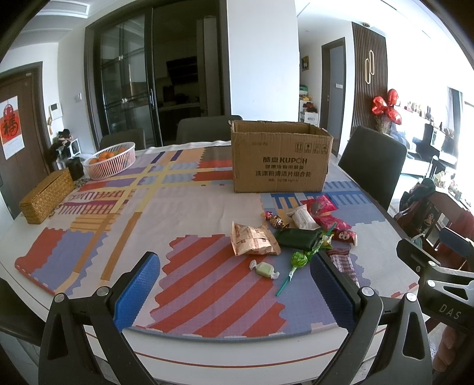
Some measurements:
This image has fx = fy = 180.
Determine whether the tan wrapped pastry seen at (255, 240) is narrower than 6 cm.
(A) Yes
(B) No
(A) Yes
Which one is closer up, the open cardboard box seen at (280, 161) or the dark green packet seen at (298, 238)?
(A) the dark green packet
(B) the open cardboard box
(A) the dark green packet
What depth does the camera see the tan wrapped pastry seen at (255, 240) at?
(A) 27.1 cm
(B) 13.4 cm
(A) 27.1 cm
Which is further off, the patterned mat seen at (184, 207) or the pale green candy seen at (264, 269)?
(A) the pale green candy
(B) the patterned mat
(B) the patterned mat
